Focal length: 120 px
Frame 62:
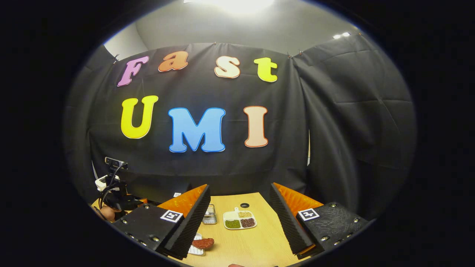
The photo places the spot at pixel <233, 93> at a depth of seventy-three centimetres.
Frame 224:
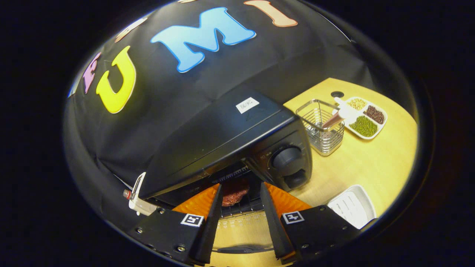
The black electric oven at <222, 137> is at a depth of fourteen centimetres.
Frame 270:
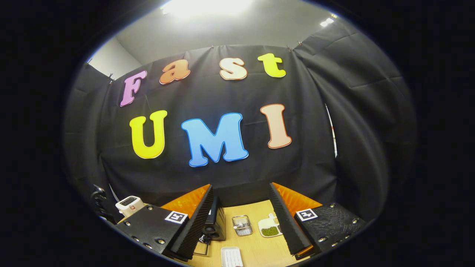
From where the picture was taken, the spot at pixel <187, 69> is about sixty-four centimetres away.
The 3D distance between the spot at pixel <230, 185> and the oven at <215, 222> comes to thirty-four centimetres.
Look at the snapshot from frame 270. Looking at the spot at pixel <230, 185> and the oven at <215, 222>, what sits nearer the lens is the oven at <215, 222>.
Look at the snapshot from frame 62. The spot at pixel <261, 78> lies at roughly seventy-seven centimetres from the camera.
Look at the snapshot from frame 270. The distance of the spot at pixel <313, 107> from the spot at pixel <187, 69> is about ninety centimetres.
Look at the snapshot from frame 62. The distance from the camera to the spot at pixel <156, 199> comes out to thirty-three centimetres.
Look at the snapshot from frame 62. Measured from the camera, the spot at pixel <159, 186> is forty-four centimetres away.
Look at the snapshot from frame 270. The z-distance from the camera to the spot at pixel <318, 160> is sixty-five centimetres.
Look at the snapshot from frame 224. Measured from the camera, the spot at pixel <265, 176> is thirteen centimetres away.
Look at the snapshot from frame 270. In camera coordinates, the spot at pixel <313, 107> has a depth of sixty-six centimetres.
